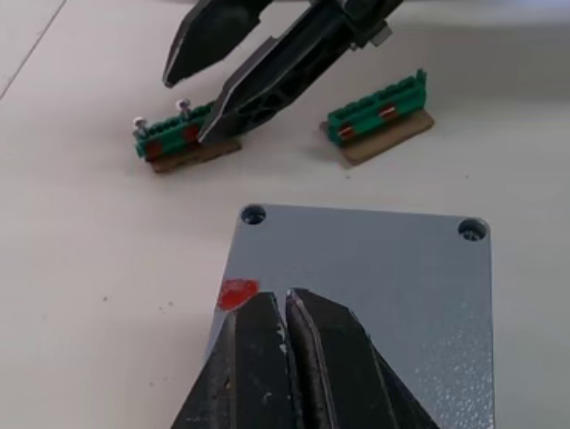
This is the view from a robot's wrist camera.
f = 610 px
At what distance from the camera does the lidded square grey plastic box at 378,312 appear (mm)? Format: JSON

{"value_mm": 159}

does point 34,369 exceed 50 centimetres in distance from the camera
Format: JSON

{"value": false}

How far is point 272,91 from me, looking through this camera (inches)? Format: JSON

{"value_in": 10.0}

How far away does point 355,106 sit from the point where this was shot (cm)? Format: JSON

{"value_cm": 27.0}

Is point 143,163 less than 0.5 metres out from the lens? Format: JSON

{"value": true}

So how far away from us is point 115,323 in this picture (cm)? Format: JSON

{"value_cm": 22.9}

